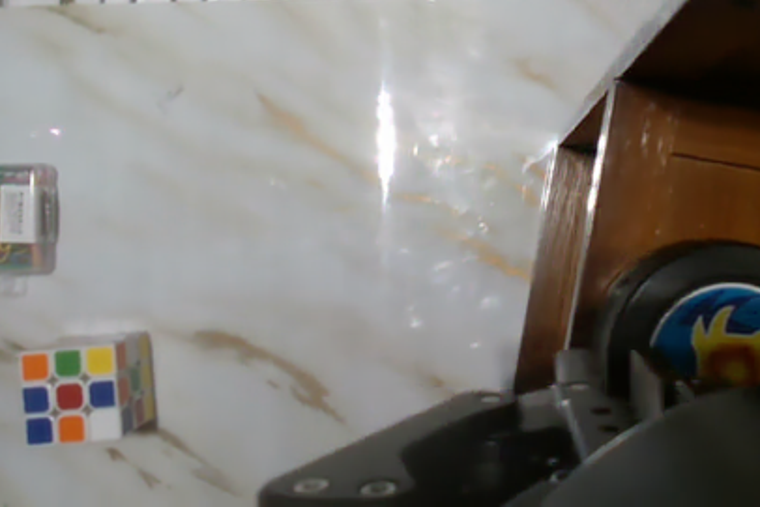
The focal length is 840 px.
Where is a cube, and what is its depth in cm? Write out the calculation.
Location: (90, 375)
Opposite edges: (83, 336), (93, 441)
Size in the image = sqrt((93 - 83)^2 + (441 - 336)^2) = 105 px
True size: about 5.9 cm
Depth = focal length * true size / size in the image = 840 * 5.9 / 105 = 47.2 cm
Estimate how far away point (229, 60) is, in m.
0.549
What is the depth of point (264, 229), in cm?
54.4
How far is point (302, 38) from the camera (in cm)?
54.9
